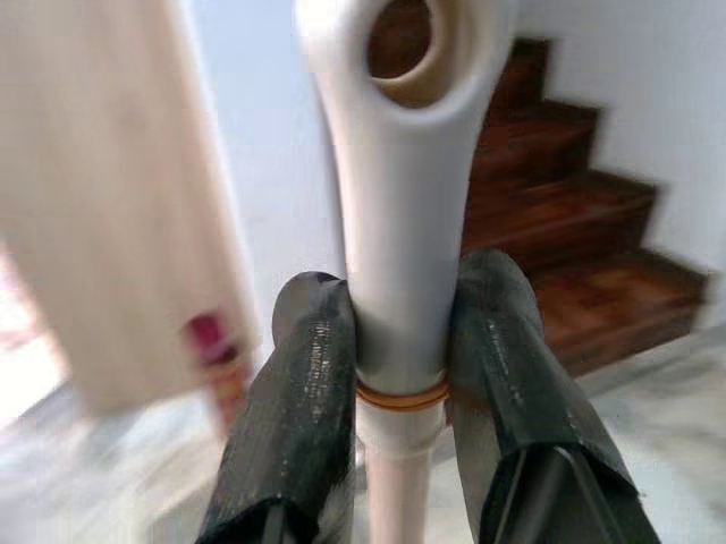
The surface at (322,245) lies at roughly 63.7 cm from the camera.
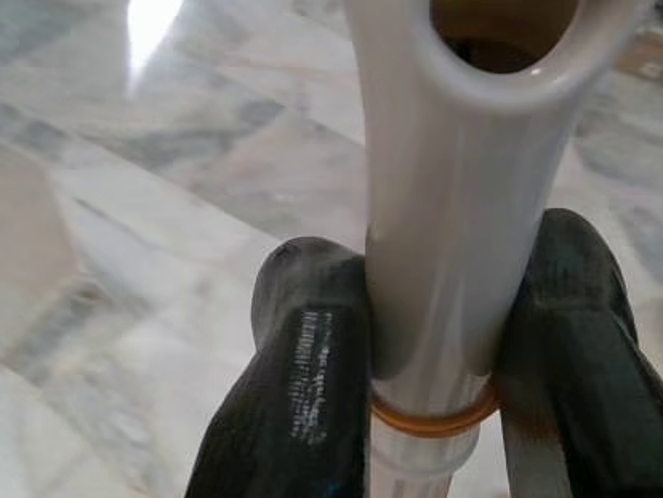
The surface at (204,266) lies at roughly 95.5 cm from the camera.
